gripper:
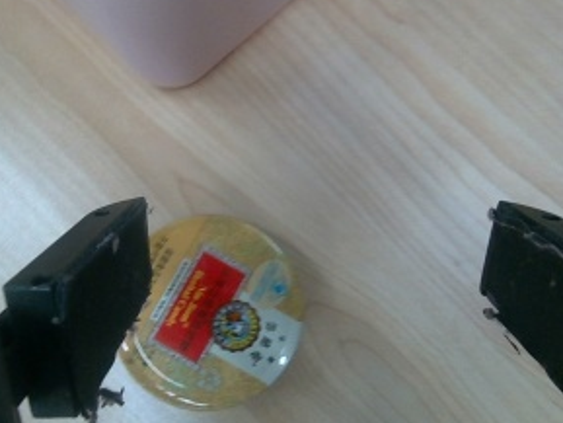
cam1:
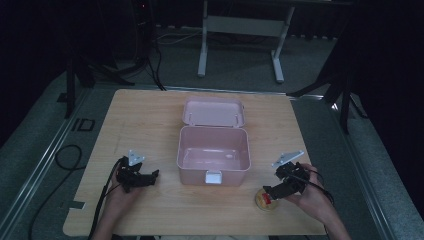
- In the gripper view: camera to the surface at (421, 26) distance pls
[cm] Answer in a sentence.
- The depth is 20.4 centimeters.
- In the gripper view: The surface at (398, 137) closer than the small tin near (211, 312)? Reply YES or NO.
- NO
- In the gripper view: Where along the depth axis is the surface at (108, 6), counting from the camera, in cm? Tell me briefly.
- About 13.0 centimeters from the camera.
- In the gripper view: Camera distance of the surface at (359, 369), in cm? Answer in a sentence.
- The depth is 17.9 centimeters.
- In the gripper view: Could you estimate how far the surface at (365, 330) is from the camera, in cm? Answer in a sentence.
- It's about 18.1 centimeters away.
